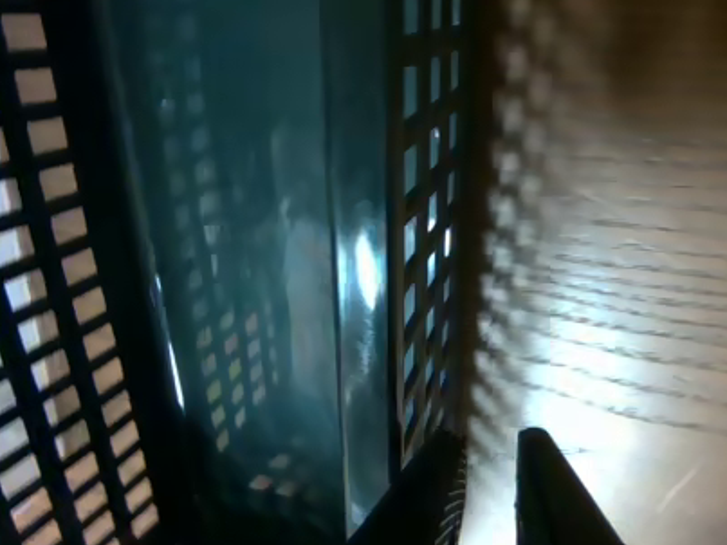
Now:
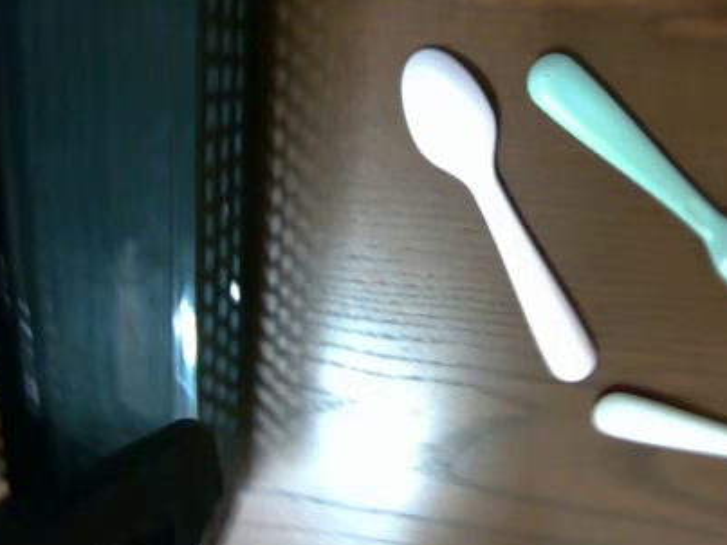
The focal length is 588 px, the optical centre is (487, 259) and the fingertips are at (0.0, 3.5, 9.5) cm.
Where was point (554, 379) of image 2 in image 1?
out of view
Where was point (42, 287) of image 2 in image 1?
[177, 221]
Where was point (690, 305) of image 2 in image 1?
out of view
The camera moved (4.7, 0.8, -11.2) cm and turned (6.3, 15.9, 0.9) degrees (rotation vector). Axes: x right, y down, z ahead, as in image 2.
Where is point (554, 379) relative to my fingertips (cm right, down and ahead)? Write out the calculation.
Match in image 1: out of view, so can't triangulate
Depth ≈ 28.0 cm
Right of the camera = (x - centre x) × depth / focal length = (554 - 487) × 28.0 / 588 = 3.2 cm
Down from the camera = (y - centre y) × depth / focal length = (379 - 259) × 28.0 / 588 = 5.7 cm
From the fingertips = (right, down, depth) - fingertips = (3.2, 5.7, 28.0) - (0.0, 3.5, 9.5) = (3.2, 2.2, 18.5) cm
Would the fingertips close on that exact spot? no
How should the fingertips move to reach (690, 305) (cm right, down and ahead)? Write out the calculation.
Match in image 1: out of view, so can't triangulate
Depth ≈ 27.0 cm
Right of the camera = (x - centre x) × depth / focal length = (690 - 487) × 27.0 / 588 = 9.3 cm
Down from the camera = (y - centre y) × depth / focal length = (305 - 259) × 27.0 / 588 = 2.1 cm
From the fingertips = (right, down, depth) - fingertips = (9.3, 2.1, 27.0) - (0.0, 3.5, 9.5) = (9.3, -1.4, 17.5) cm
Would the fingertips close on that exact spot? no
